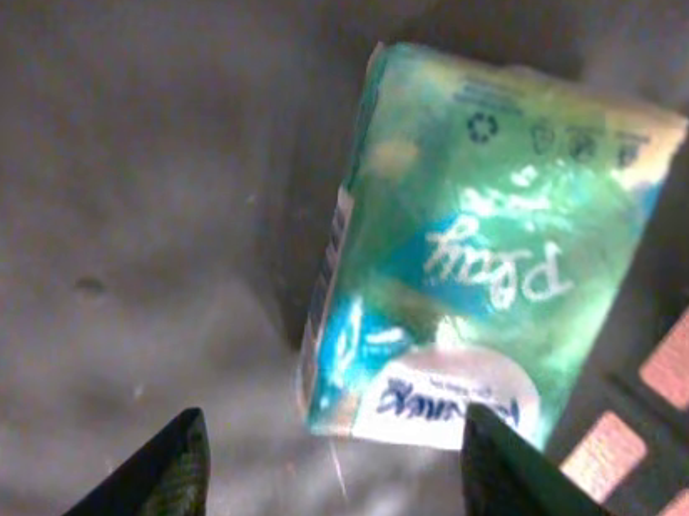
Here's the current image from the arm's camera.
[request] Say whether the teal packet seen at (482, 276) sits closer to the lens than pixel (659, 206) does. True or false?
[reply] True.
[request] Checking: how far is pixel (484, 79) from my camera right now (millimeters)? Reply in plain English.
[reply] The z-distance from the camera to pixel (484, 79) is 81 millimeters.
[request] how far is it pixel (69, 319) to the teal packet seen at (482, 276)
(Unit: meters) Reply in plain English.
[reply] Pixel (69, 319) and the teal packet seen at (482, 276) are 0.085 meters apart.
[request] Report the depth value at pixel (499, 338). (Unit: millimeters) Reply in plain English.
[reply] Relative to the camera, pixel (499, 338) sits at a depth of 97 millimeters.
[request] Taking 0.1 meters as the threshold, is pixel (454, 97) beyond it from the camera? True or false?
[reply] False.
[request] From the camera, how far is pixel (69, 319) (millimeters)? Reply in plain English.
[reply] Pixel (69, 319) sits 114 millimeters from the camera.
